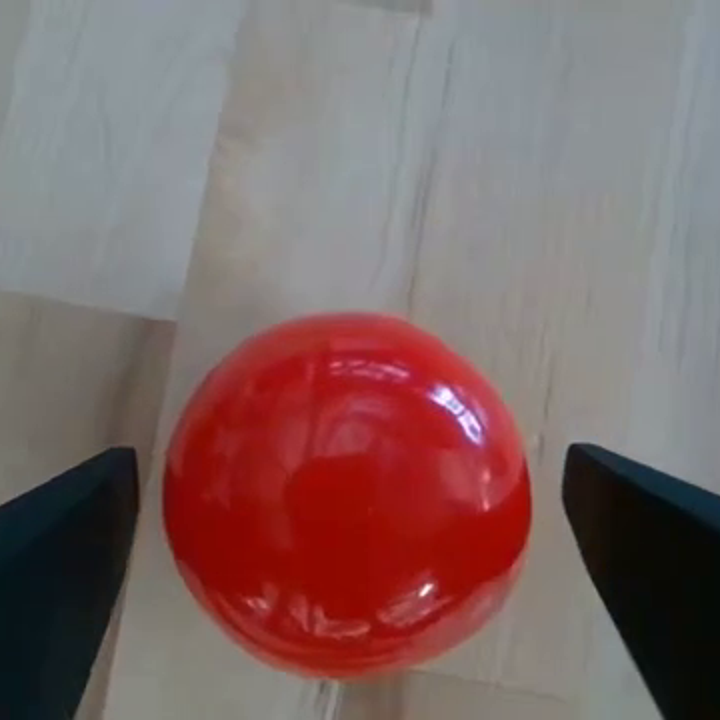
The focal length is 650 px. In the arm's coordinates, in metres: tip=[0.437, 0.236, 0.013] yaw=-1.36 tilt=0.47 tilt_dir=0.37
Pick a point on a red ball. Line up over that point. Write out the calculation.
Red ball: pixel (347, 493)
Going straight down, the gripper lands at: (356, 473)
Gap right in the image ≈ -0.001 m
Gap up in the image ≈ -0.001 m
Image right, in the arm's axes = (cos(yaw), sin(yaw)) = (cos(-1.36), sin(-1.36)) = (0.209, -0.978)
Image up, in the arm's axes = (-sin(yaw), cos(yaw)) = (0.978, 0.209)
Move = gap right · image right + gap up · image up = -0.001 · (0.209, -0.978) + (-0.001) · (0.978, 0.209) = (-0.001, 0.001) m
Goal = tip + move = (0.437, 0.236) + (-0.001, 0.001) = (0.436, 0.237) m
Length of the move = √((-0.001)² + 0.001²) = 0.001 m
Lined up before the move (within 0.02 m)? 0.001 < 0.02, so yes
